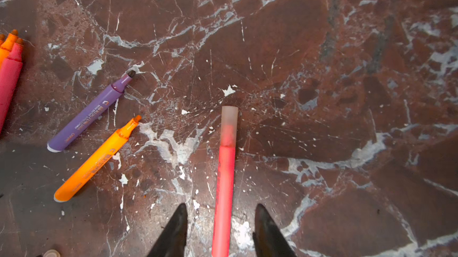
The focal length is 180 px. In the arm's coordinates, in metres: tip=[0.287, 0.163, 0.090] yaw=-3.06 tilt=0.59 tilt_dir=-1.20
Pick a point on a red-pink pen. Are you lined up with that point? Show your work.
Red-pink pen: at (224, 191)
Where the gripper would land: (231, 177)
Error right in the image ~ -0.006 m
Error up in the image ~ -0.012 m
Image right, in the arm's axes = (cos(yaw), sin(yaw)) = (cos(-3.06), sin(-3.06)) = (-0.997, -0.082)
Image up, in the arm's axes = (-sin(yaw), cos(yaw)) = (0.082, -0.997)
Move = error right * image right + error up * image up = -0.006 * (-0.997, -0.082) + (-0.012) * (0.082, -0.997) = (0.005, 0.012) m
New position = tip + move = (0.287, 0.163) + (0.005, 0.012) = (0.292, 0.175) m
Distance to move = sqrt(0.005**2 + 0.012**2) = 0.013 m
Lined up (within 0.02 m)? 0.013 < 0.02, so yes
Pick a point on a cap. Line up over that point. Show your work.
Cap: at (229, 121)
Where the gripper would land: (231, 177)
Error right in the image ~ 0.000 m
Error up in the image ~ 0.048 m
Image right, in the arm's axes = (cos(yaw), sin(yaw)) = (cos(-3.06), sin(-3.06)) = (-0.997, -0.082)
Image up, in the arm's axes = (-sin(yaw), cos(yaw)) = (0.082, -0.997)
Move = error right * image right + error up * image up = 0.000 * (-0.997, -0.082) + 0.048 * (0.082, -0.997) = (0.004, -0.048) m
New position = tip + move = (0.287, 0.163) + (0.004, -0.048) = (0.291, 0.115) m
Distance to move = sqrt(0.004**2 + (-0.048)**2) = 0.048 m
Already lined up (within 0.02 m)? 0.048 >= 0.02, so no
